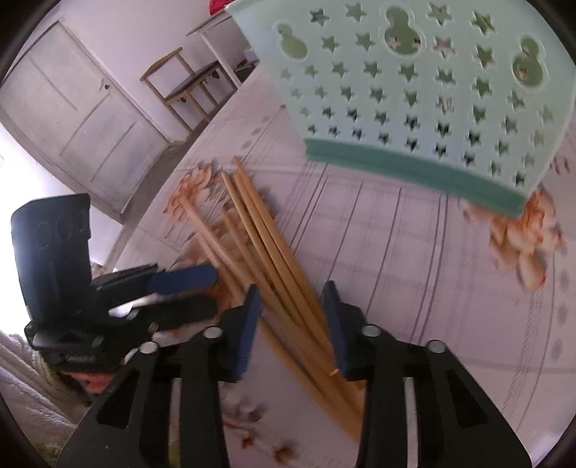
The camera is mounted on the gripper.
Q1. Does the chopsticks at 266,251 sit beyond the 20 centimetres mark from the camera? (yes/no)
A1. no

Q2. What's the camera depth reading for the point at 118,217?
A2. Looks like 137.1 centimetres.

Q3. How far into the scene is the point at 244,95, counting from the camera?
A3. Looks like 31.8 centimetres.

